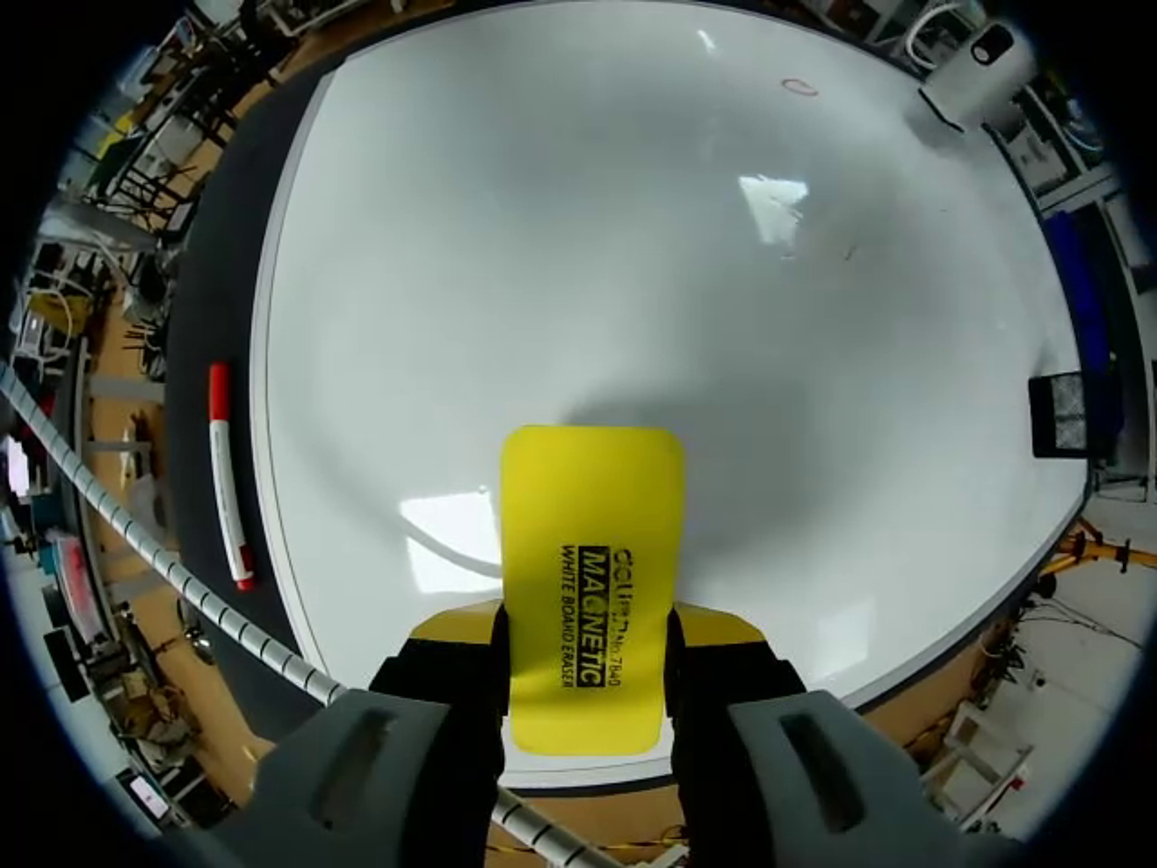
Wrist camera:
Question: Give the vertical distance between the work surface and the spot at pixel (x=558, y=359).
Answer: The spot at pixel (x=558, y=359) is 0.0 cm above the work surface.

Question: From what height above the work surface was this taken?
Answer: The lens's height over the work surface is 15.4 cm.

